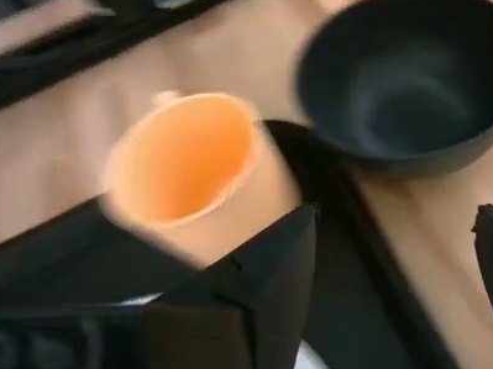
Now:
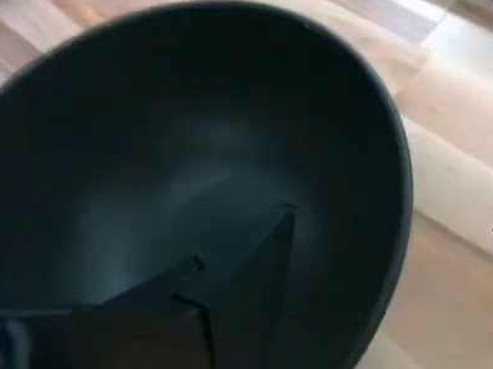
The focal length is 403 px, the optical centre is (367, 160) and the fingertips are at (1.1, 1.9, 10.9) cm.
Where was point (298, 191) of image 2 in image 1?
[459, 97]
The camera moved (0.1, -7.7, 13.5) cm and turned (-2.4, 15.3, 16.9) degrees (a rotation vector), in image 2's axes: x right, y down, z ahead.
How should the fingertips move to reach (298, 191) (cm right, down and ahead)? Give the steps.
In image 1: (459, 97)
Lens distortion: small
With the camera's turn undone = (459, 97) rotated by (2.4, -15.3, -16.9) degrees = (327, 73)
Disparity in y = 73 - 191 = -118 px
Pixels from centre = 73 - 160 = -87 px
Depth = (focal length * move down - pixels from centre * move ahead) / disparity = (403 * (-7.7) - (-87) * 13.5) / (-118) = (-3103.1 - (-1174.5)) / (-118) = -1928.6 / (-118) = 16.3 cm
Right of the camera = (x - centre x) * depth / focal length = (298 - 367) * 16.3 / 403 = -2.8 cm
Down from the camera = (y - centre y) * depth / focal length = (191 - 160) * 16.3 / 403 = 1.3 cm
Offset = (right, down, depth) - fingertips = (-2.8, 1.3, 16.3) - (1.1, 1.9, 10.9) = (-3.9, -0.6, 5.4) cm
Between the fingers? no
